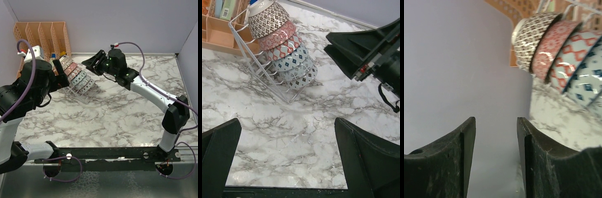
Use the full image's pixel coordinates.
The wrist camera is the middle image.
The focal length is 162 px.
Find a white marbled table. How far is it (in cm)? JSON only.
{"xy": [298, 156], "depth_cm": 56.0}
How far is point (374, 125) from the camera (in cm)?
67.3
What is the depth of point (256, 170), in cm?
51.5
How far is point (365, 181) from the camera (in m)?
0.088
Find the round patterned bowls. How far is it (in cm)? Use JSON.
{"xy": [286, 47], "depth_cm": 41.1}
